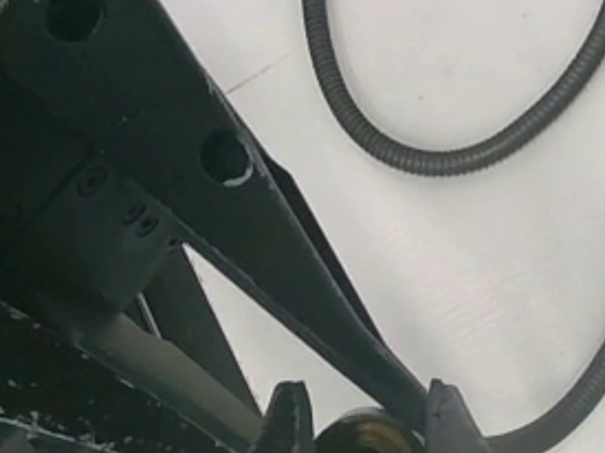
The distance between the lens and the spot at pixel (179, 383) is 15 centimeters.
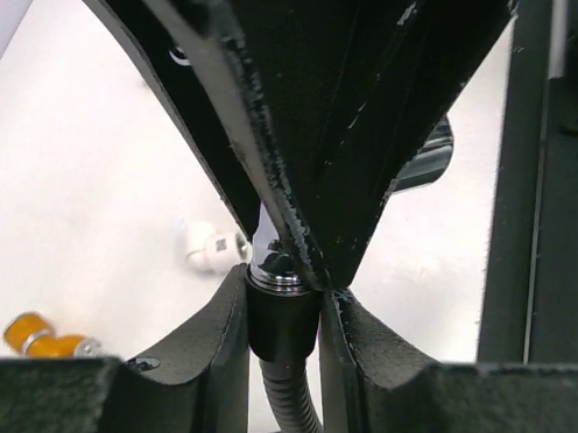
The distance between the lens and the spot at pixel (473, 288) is 38 centimeters.
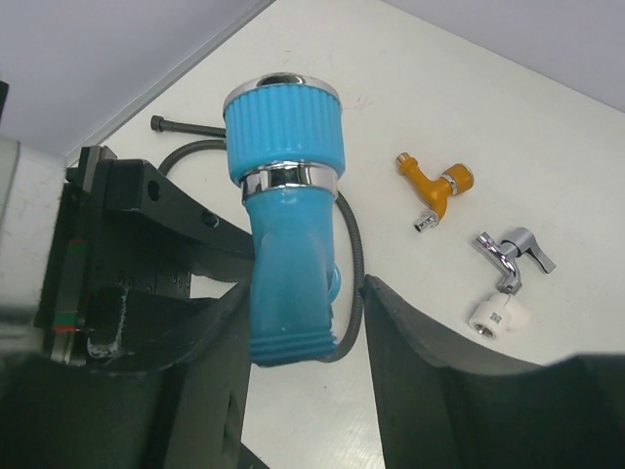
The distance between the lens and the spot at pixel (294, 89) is 13 centimeters.
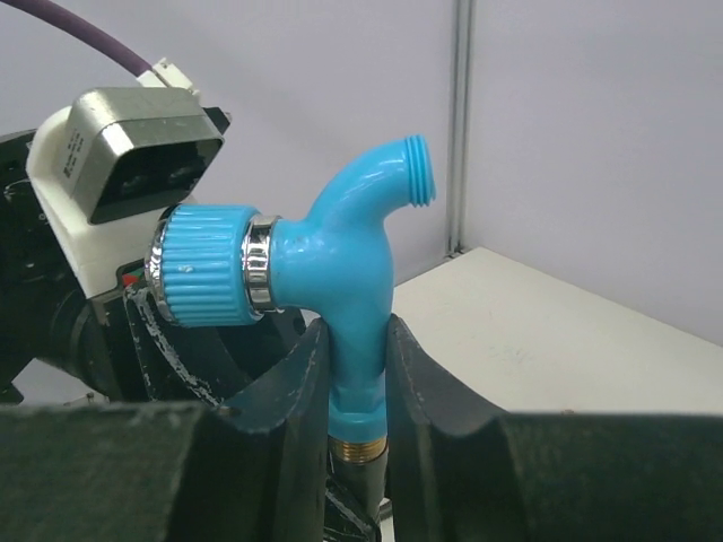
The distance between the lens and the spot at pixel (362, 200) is 12 centimeters.
